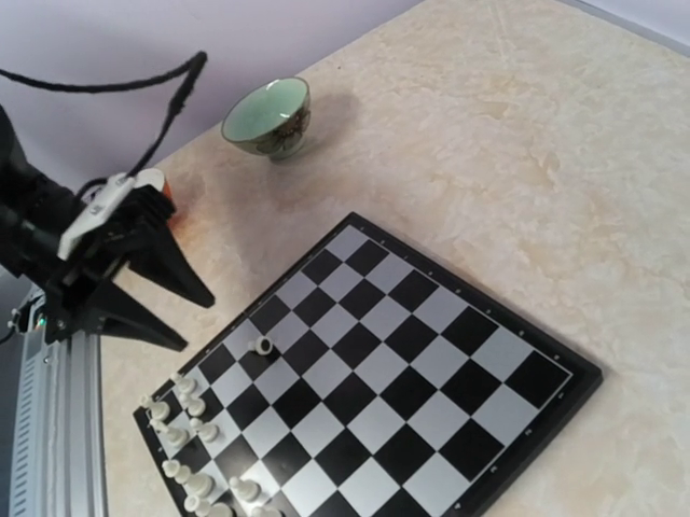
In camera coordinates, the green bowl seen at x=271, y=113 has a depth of 684 millimeters.
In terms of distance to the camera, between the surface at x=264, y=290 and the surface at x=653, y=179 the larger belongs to the surface at x=264, y=290.
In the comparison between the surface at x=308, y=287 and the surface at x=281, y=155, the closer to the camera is the surface at x=308, y=287.
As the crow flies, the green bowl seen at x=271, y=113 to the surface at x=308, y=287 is 294 millimeters.
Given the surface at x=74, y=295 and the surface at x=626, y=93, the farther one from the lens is the surface at x=626, y=93.
